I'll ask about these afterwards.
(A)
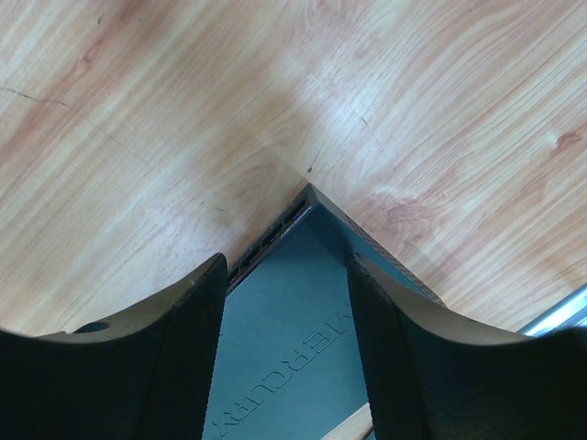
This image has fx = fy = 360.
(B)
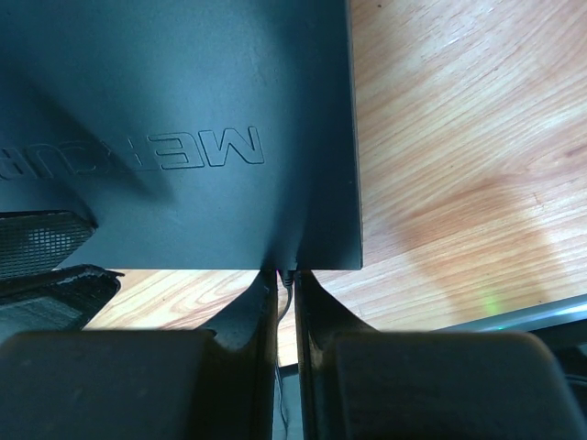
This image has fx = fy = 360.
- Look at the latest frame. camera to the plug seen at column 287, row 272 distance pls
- 12.6 cm
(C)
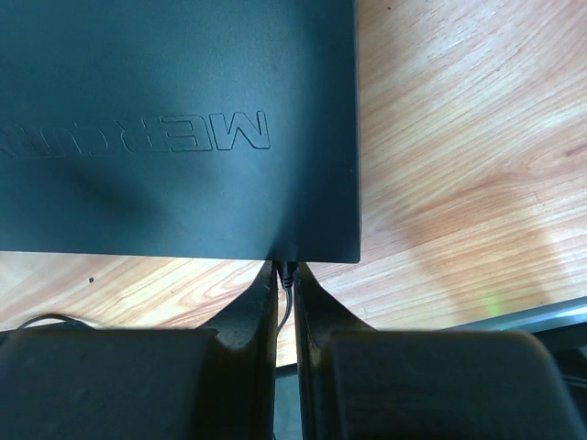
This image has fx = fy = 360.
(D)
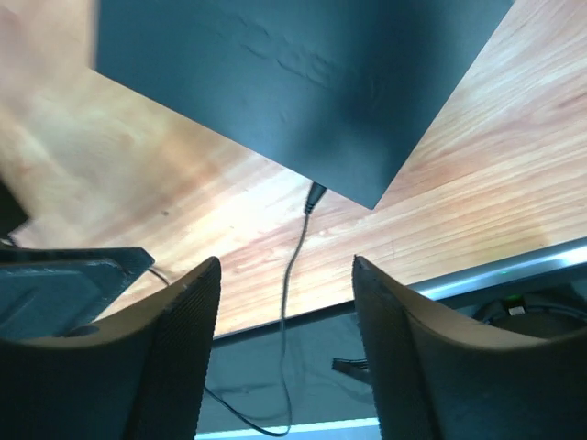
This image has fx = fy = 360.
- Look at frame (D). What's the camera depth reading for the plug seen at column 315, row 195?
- 19.7 cm
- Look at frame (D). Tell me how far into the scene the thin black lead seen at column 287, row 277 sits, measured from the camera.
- 25.2 cm
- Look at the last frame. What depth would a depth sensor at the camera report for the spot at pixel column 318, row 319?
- 26.6 cm
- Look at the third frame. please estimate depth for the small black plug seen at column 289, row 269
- 13.1 cm
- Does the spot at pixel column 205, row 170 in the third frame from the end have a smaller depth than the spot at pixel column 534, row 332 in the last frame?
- yes
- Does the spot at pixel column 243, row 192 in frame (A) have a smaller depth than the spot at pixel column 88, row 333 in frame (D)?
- no
